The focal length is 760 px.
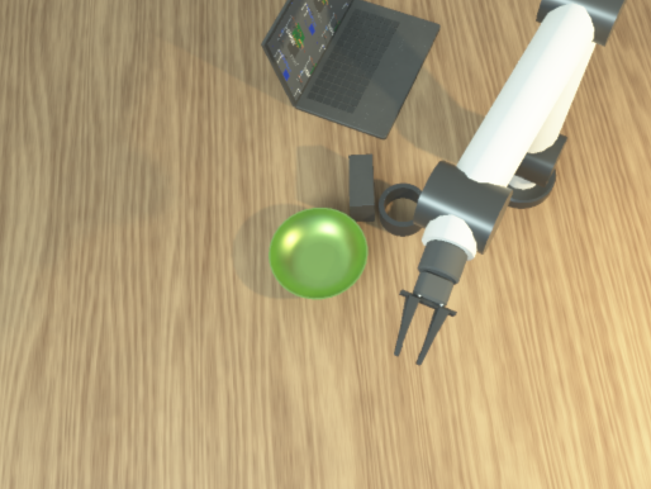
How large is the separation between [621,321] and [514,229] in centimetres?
26.6

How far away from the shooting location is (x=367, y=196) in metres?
1.482

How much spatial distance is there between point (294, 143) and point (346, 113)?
0.131 metres

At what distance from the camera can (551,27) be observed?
44.85 inches

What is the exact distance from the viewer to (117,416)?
1.432 m

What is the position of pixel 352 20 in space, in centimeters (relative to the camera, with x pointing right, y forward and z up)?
(6.3, 173.4, 51.3)

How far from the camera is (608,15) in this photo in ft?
3.688

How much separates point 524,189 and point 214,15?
2.744 ft

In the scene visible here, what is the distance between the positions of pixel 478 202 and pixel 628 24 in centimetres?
87.7

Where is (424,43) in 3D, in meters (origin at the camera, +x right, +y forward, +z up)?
(0.223, 1.693, 0.450)

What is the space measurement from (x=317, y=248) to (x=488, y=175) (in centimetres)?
51.1

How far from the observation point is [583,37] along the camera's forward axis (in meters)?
1.136

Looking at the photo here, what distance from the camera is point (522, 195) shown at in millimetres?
1501

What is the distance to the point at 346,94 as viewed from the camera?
1.656 m

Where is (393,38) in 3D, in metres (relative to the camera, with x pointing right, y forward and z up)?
(0.153, 1.706, 0.465)

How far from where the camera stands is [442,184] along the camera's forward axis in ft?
3.578

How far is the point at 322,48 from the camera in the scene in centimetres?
169.0
